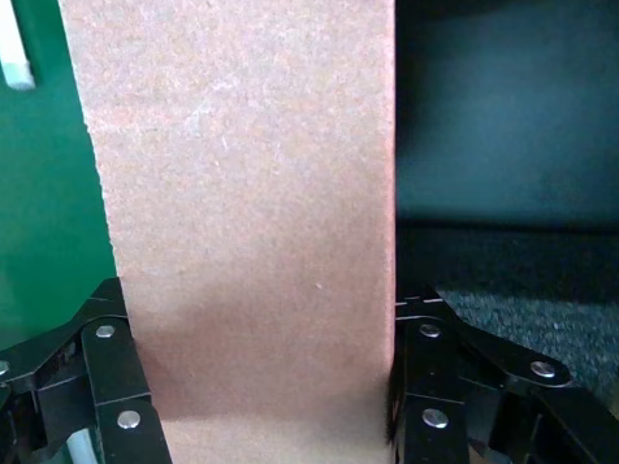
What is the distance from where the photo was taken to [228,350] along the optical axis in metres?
0.121

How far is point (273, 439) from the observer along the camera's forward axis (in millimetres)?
130

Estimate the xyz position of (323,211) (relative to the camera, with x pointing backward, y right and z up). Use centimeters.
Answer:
(-11.0, 0.2, 0.4)

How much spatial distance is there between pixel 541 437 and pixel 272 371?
53mm

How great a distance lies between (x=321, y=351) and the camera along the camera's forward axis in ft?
0.397

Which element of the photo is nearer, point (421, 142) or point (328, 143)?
point (328, 143)

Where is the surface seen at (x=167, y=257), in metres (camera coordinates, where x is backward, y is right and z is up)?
(-0.113, -0.029, -0.005)

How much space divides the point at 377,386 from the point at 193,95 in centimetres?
7.1

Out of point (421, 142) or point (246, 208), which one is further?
point (421, 142)

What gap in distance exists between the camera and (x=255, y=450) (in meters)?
0.131

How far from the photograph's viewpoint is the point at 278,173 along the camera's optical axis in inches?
4.21

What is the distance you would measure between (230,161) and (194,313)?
34 mm

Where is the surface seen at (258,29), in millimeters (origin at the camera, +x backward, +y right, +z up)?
(-97, -9, 35)

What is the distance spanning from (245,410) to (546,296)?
0.866 ft

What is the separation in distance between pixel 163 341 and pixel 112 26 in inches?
2.57

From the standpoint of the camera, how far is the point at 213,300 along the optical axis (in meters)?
0.117

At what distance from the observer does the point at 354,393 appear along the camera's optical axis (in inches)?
4.91

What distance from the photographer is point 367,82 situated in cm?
10.1

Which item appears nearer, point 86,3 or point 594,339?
point 86,3

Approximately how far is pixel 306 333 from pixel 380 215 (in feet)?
0.097

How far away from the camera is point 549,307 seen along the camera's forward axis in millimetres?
341
